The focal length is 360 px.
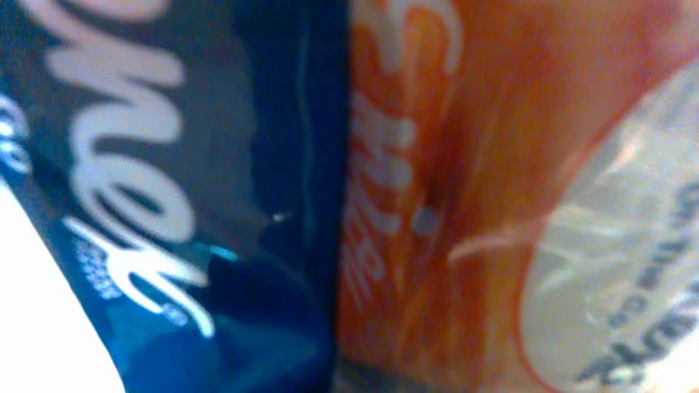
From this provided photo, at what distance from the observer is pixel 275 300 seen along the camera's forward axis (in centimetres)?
10.5

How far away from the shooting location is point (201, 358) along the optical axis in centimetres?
10.3

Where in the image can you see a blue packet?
(164,218)

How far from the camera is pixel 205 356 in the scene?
103 mm

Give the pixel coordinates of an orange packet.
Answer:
[437, 164]
